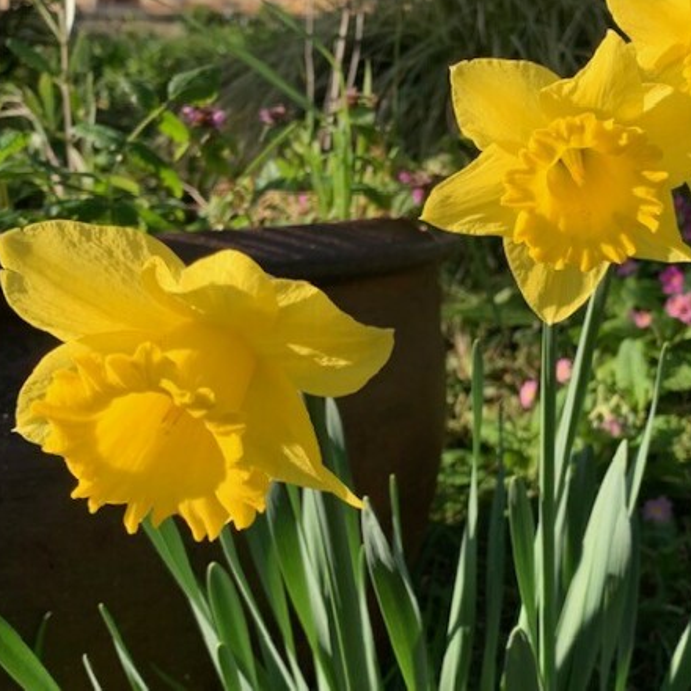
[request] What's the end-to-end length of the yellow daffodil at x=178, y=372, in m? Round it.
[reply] About 0.09 m.
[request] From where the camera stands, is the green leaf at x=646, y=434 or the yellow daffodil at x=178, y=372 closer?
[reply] The yellow daffodil.
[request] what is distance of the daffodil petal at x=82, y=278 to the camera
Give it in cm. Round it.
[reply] About 38 cm.
